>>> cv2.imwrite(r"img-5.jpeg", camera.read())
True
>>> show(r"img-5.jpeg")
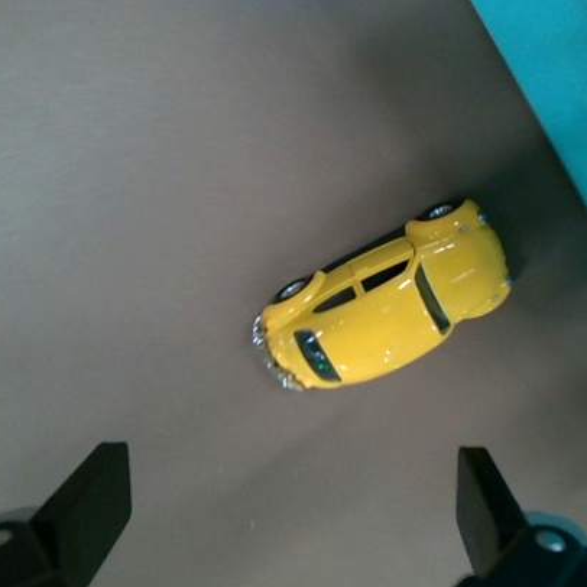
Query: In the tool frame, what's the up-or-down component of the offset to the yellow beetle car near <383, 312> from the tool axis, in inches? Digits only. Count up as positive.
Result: 1.3
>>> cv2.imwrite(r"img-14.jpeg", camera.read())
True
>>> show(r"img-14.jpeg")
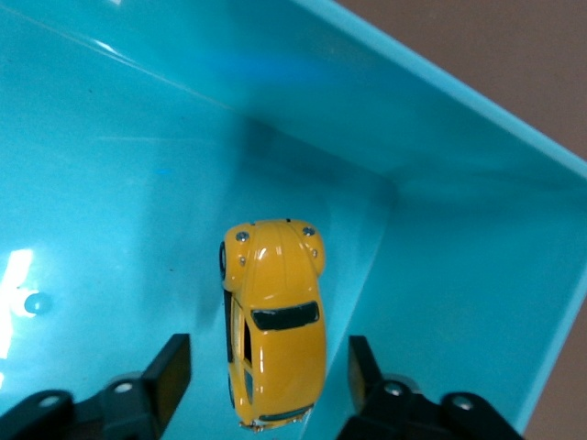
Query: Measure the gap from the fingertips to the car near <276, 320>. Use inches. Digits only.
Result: 0.8
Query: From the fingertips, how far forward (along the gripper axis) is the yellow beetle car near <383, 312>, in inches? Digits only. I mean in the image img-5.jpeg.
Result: 2.0
